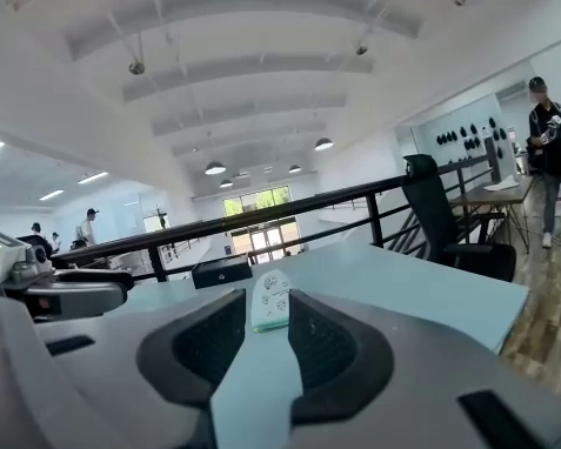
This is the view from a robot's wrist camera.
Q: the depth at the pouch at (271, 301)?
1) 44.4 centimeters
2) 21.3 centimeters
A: 1
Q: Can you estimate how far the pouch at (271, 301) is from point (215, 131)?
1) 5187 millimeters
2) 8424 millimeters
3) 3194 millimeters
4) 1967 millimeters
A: 1
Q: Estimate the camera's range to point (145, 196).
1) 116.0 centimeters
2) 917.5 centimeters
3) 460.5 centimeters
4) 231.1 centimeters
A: 3
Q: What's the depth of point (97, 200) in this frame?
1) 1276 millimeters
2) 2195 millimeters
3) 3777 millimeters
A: 3
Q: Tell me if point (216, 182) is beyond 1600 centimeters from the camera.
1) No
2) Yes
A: 1
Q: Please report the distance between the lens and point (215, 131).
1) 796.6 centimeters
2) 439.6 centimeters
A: 2
